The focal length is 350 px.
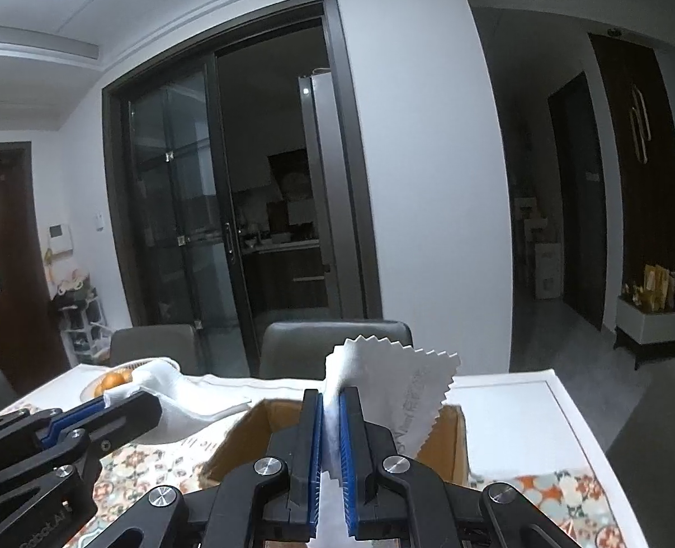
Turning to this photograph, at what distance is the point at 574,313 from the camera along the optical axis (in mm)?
2628

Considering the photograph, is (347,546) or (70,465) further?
(347,546)

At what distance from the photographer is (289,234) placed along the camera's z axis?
3857 millimetres

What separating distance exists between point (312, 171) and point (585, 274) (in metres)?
2.484

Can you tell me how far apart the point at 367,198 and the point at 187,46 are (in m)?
1.310

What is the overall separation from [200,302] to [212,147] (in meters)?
0.870

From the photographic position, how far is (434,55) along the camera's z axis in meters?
1.207

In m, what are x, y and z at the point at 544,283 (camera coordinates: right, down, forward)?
(2.088, 0.051, 3.038)

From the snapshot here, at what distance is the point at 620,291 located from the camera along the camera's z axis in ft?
6.009

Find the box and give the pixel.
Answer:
[454,444]

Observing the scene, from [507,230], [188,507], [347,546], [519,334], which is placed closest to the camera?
[188,507]

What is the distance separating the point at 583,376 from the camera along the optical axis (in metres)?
1.662

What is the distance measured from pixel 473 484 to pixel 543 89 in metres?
3.666

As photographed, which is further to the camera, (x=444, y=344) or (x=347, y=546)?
(x=444, y=344)

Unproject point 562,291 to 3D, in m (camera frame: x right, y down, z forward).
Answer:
(2.309, 0.123, 2.991)

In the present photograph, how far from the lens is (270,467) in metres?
0.072

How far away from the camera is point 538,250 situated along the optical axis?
9.849 ft

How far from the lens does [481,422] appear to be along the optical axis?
48.7cm
